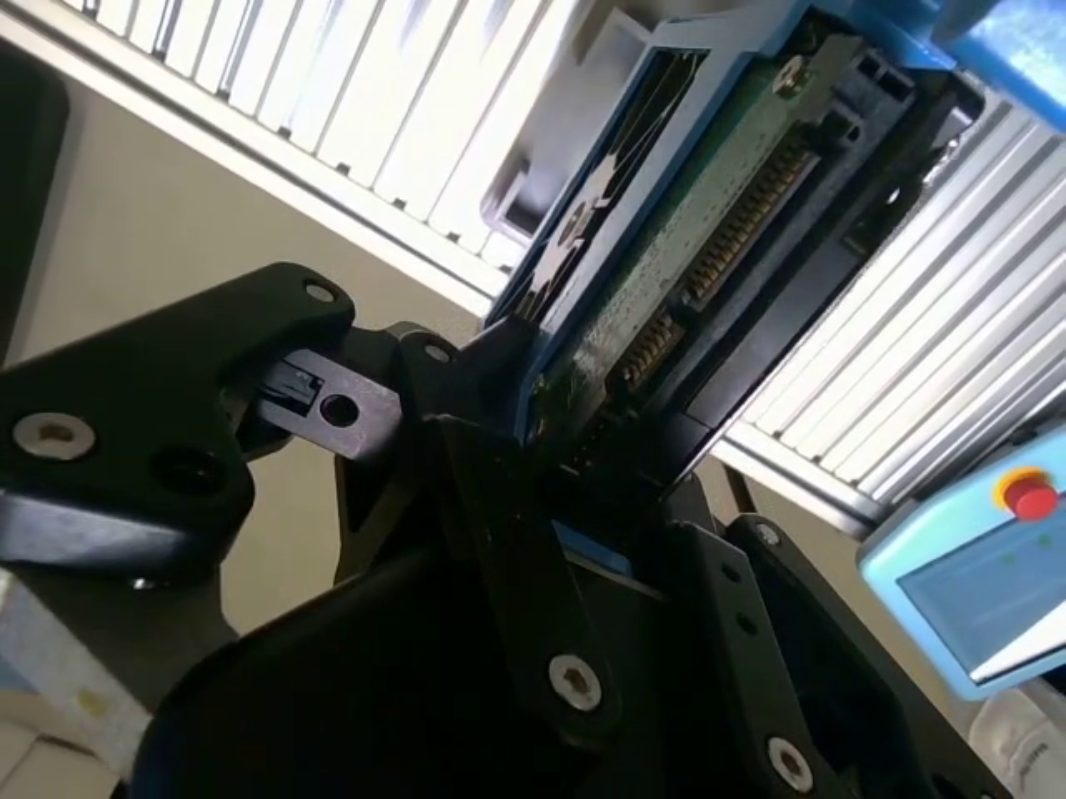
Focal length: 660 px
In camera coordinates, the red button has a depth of 0.441 metres.
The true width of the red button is 0.030 metres.
